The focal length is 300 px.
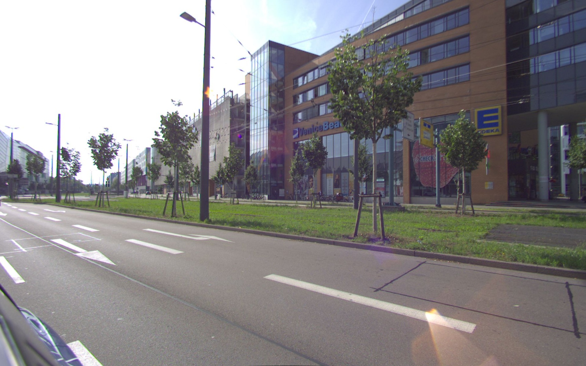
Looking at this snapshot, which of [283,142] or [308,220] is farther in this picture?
[283,142]

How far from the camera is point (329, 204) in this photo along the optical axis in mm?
39881

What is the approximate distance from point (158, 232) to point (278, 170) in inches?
1972

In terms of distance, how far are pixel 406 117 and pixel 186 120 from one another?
38.7 ft

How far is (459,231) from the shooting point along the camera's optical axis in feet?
38.8

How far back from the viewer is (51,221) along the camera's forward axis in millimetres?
15032

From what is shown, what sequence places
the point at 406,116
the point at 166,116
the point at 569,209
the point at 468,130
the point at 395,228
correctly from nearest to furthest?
the point at 406,116
the point at 395,228
the point at 166,116
the point at 468,130
the point at 569,209

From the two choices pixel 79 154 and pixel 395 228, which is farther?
pixel 79 154

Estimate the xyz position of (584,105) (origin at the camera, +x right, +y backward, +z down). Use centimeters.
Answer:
(2938, -3020, -738)

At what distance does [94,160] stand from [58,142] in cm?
1373

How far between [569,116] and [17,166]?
7361 centimetres

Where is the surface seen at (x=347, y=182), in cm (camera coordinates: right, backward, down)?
(892, -4579, 9)

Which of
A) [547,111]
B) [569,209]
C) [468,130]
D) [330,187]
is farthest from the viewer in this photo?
[330,187]

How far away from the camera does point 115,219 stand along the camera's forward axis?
15.8m

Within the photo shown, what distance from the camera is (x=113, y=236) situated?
32.4ft

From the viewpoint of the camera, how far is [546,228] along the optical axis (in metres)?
12.9

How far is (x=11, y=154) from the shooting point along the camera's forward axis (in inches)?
2078

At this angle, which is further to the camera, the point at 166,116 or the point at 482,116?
the point at 482,116

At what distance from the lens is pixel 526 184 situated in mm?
34366

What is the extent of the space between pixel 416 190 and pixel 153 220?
3284cm

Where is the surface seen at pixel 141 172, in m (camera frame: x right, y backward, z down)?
(-27.91, -57.78, -1.79)

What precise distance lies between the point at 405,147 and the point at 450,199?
8096 millimetres

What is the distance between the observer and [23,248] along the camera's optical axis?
7933 millimetres
